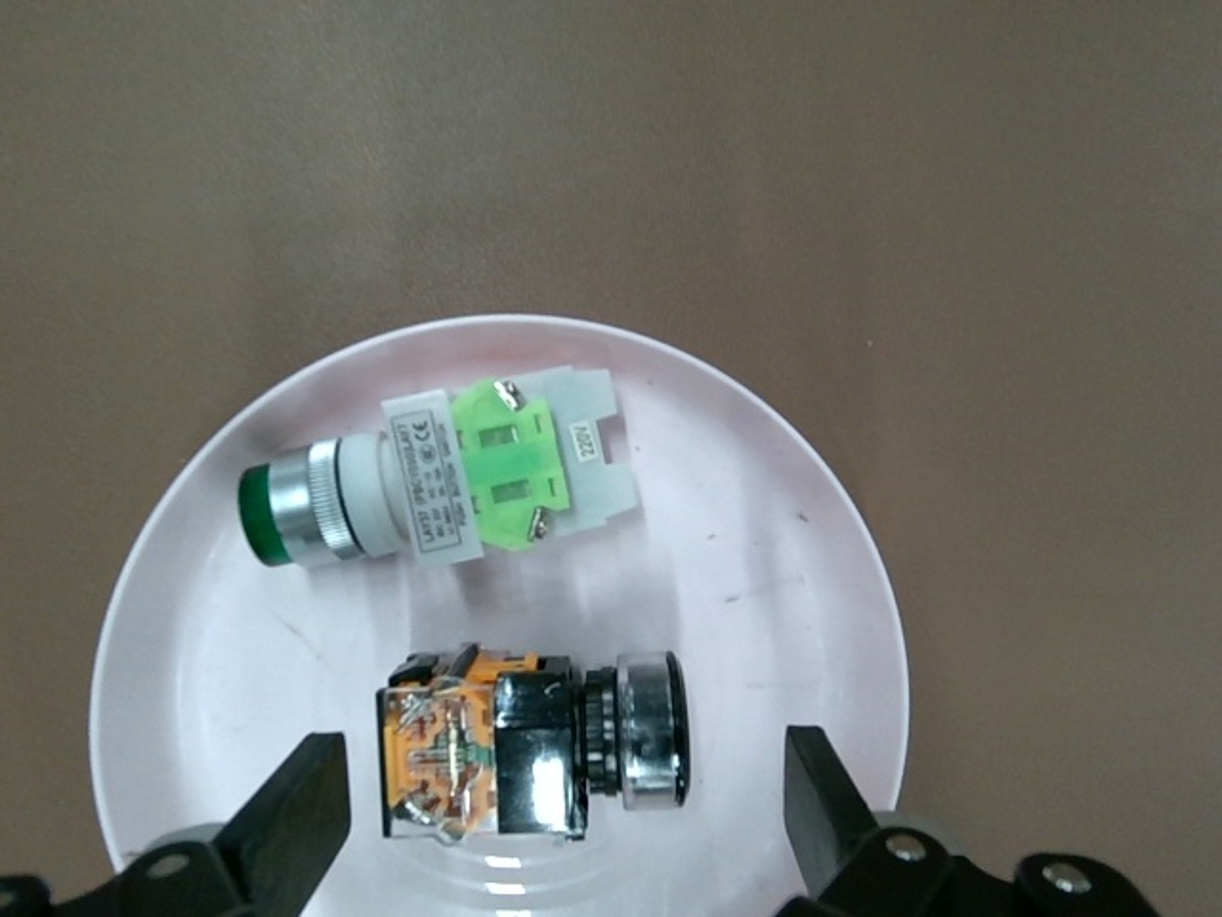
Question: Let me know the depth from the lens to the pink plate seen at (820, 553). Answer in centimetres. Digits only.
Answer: 18.5

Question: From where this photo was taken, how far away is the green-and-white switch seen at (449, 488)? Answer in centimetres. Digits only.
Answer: 15.6

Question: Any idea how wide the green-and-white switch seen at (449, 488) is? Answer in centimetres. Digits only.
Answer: 3.6

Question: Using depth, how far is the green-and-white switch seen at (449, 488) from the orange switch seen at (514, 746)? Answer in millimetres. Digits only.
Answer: 57

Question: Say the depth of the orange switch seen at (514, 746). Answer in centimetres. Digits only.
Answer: 15.9

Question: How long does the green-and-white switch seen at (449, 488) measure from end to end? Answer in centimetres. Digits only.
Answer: 7.8

